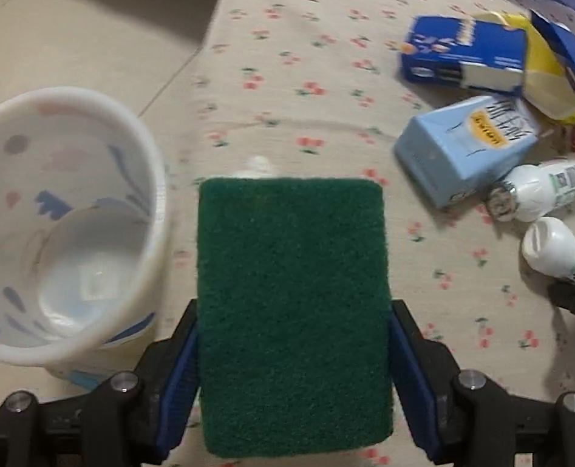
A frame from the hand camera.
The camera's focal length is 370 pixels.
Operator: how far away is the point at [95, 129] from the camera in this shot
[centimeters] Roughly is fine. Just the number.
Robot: 25
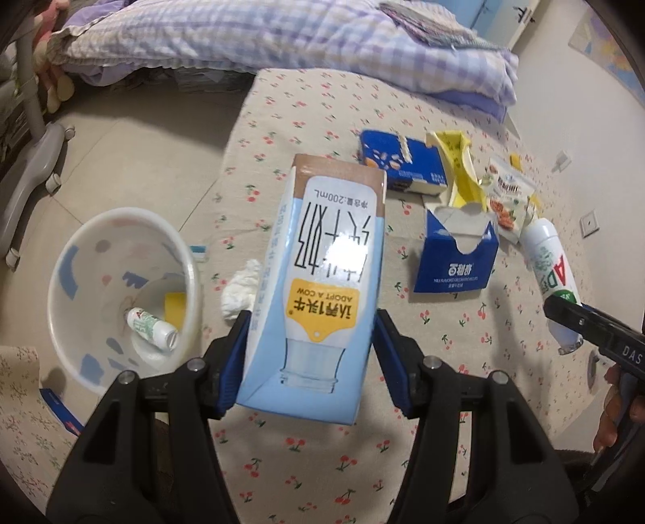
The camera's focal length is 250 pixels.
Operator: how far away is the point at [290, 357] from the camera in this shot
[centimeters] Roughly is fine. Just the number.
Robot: 9
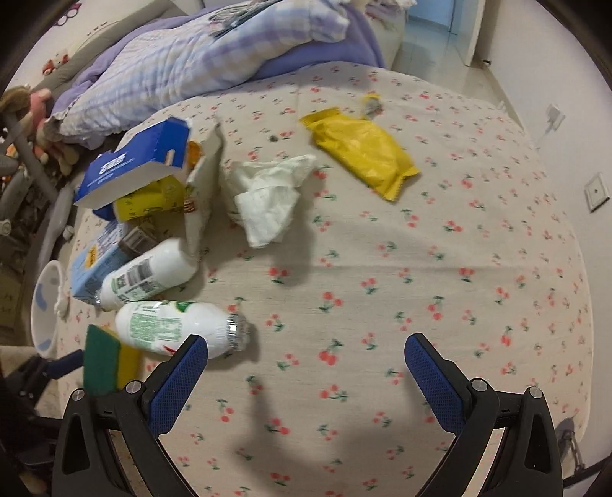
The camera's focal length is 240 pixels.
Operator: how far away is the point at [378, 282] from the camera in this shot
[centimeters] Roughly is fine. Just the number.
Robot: 17
